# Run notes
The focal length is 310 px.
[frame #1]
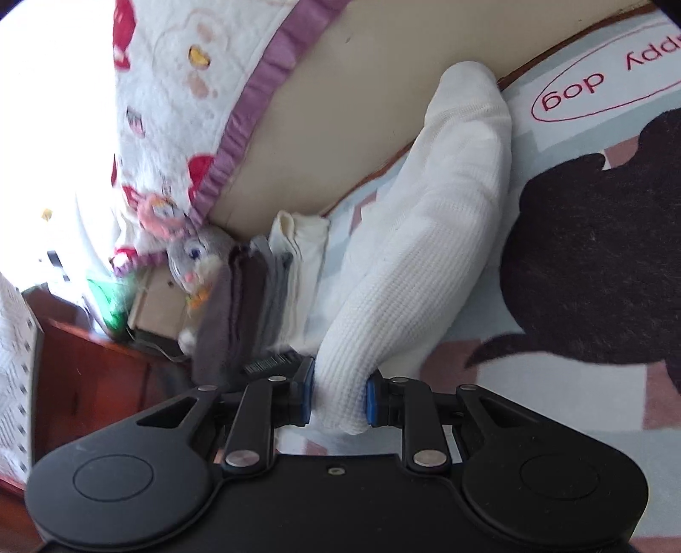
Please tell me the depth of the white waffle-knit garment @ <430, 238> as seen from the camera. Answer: 15.1 centimetres
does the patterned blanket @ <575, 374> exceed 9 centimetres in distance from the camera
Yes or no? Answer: yes
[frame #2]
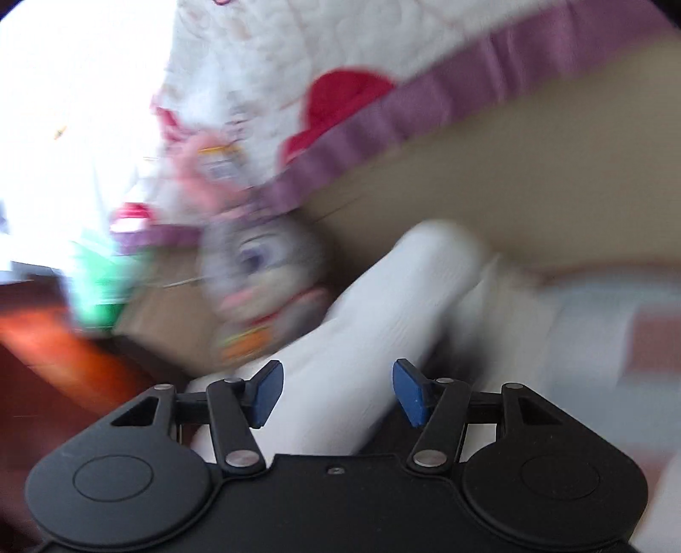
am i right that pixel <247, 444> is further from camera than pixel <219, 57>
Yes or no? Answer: no
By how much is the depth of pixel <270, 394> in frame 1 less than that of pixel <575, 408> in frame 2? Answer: 12.0 centimetres
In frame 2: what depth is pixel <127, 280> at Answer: 50.8 centimetres
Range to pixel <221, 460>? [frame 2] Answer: 5.5 centimetres
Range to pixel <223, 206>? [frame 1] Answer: 70.4 centimetres
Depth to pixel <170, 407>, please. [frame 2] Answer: 7.3 centimetres
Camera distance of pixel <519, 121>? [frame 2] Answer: 19.8 centimetres
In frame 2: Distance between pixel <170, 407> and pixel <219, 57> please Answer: 42.3 centimetres
